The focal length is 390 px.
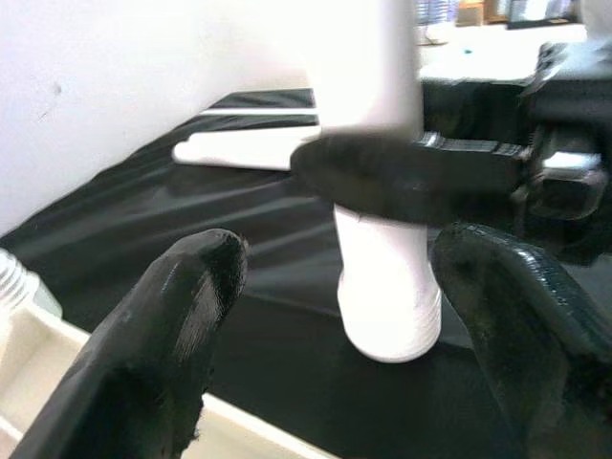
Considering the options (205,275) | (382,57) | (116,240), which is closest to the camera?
(205,275)

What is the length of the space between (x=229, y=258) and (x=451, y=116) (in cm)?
9.6

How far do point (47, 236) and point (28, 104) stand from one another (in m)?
0.155

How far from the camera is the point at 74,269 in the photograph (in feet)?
1.144

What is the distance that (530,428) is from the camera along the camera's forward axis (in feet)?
0.221

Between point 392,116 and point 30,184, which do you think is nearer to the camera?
point 392,116

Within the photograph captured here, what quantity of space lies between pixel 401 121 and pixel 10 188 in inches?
18.80

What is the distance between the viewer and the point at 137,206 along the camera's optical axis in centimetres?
42.8

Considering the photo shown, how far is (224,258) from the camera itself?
0.284ft

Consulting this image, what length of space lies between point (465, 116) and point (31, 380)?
28.1cm

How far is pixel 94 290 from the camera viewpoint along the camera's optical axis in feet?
1.030

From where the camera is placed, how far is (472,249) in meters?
0.083

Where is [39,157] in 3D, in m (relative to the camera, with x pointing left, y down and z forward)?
(0.316, -0.083, 0.452)

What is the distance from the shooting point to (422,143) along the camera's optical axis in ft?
0.342

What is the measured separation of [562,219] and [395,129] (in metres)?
0.053

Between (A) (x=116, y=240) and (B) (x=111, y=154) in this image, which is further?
(B) (x=111, y=154)

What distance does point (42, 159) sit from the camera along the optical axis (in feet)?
1.493

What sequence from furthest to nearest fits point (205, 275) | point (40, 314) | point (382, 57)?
point (40, 314) → point (382, 57) → point (205, 275)

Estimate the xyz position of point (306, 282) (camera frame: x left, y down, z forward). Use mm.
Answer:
(2, 38, 271)

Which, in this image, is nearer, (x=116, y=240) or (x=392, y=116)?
(x=392, y=116)

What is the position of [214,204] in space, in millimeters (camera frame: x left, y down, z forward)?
(95, -24, 393)

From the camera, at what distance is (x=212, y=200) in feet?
1.315

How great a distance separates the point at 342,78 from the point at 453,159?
41 mm
